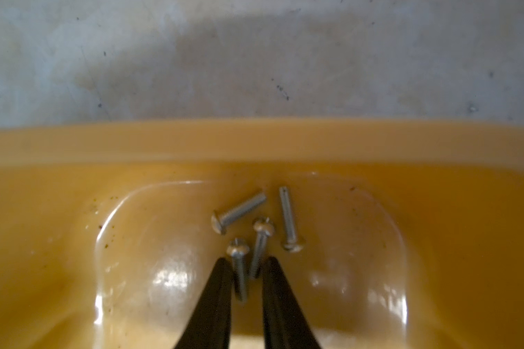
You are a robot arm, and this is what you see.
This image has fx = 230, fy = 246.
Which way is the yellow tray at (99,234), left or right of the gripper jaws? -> Confirmed: left.
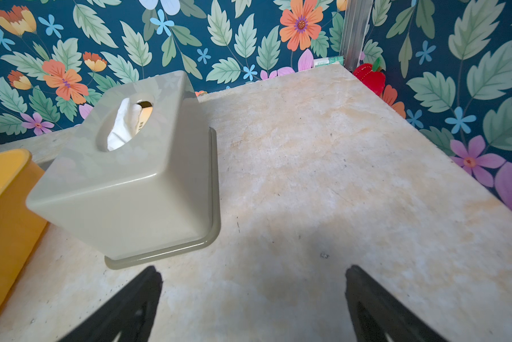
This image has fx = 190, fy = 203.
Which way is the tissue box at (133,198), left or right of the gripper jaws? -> Confirmed: left.
